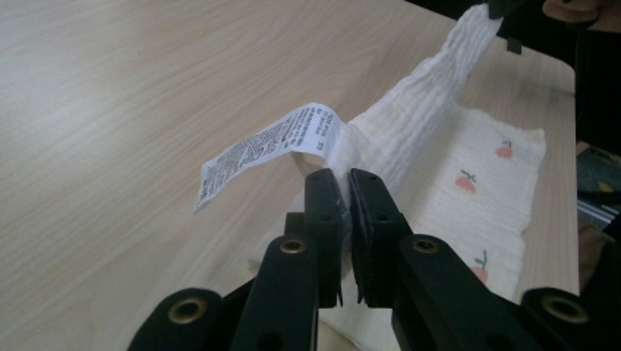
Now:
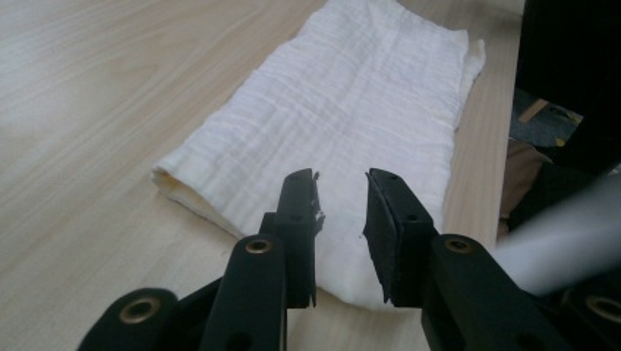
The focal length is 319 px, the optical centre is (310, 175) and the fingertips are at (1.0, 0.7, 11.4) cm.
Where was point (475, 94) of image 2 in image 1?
[541, 186]
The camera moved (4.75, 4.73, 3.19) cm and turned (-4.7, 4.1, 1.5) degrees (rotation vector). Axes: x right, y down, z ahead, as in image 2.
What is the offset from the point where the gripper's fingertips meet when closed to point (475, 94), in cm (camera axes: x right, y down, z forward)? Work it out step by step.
In image 1: (541, 186)
Lens distortion: small
Without the rotation = (541, 186) rotated by (4.7, -4.1, -1.5) degrees = (508, 154)
Shift in y = 154 − 94 = 60 px
Pixels from centre = 154 − 175 = -21 px
Depth = (focal length × move down − pixels from centre × move ahead) ÷ shift = (319 × 4.73 − (-21) × 3.19) ÷ 60 = (1508.87 − (-66.99)) ÷ 60 = 1575.86 ÷ 60 = 26.3 cm
Right of the camera ≈ 13.7 cm
Down from the camera ≈ -6.8 cm
From the fingertips = (right, down, depth) − fingertips = (13.7, -6.8, 26.3) − (1.0, 0.7, 11.4) = (12.7, -7.5, 14.9) cm
Is that point where the fingertips would close? no
